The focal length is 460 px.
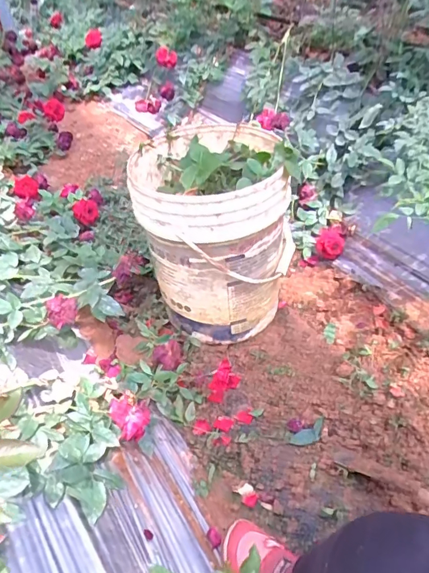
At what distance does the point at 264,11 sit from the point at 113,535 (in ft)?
5.258

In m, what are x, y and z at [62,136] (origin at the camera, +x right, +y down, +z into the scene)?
(-0.578, -0.569, 1.735)

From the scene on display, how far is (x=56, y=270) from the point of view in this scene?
41.91 inches

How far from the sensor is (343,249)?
1134 millimetres

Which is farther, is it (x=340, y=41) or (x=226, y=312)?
(x=340, y=41)

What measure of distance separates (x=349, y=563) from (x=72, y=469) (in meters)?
0.467

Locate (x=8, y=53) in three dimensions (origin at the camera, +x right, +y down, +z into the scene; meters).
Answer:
(-0.949, -1.075, 2.101)

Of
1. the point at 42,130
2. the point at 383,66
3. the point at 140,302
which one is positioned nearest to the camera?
the point at 140,302

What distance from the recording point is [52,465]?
62.8 cm

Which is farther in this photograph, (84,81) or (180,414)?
(84,81)

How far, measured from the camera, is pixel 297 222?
4.021 ft

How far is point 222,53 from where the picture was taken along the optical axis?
157.7 centimetres

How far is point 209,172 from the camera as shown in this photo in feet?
2.859

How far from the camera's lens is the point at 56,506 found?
1.919ft

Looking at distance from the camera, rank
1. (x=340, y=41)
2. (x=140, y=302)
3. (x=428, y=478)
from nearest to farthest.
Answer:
1. (x=428, y=478)
2. (x=140, y=302)
3. (x=340, y=41)

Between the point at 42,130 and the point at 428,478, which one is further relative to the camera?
the point at 42,130

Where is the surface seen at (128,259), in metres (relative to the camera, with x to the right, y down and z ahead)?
(-0.152, -0.048, 0.809)

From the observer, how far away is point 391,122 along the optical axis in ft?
3.618

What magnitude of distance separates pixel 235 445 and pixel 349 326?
1.234ft

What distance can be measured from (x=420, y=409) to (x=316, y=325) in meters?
0.274

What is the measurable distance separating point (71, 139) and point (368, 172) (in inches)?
45.63

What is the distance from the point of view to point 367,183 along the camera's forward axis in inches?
46.23

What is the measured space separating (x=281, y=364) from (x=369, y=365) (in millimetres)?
170
